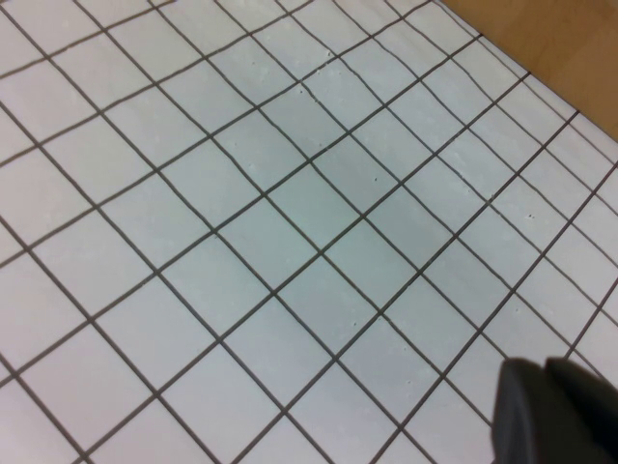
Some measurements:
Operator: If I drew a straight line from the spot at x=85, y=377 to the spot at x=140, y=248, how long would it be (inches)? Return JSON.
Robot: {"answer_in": 2.7}
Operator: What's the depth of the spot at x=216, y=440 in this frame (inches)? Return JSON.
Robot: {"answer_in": 10.8}
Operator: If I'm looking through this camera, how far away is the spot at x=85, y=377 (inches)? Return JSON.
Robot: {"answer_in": 10.6}
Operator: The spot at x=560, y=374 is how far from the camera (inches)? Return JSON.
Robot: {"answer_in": 4.2}
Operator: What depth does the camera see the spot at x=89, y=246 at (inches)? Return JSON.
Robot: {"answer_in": 11.7}
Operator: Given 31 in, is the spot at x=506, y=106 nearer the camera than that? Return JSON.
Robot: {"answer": true}
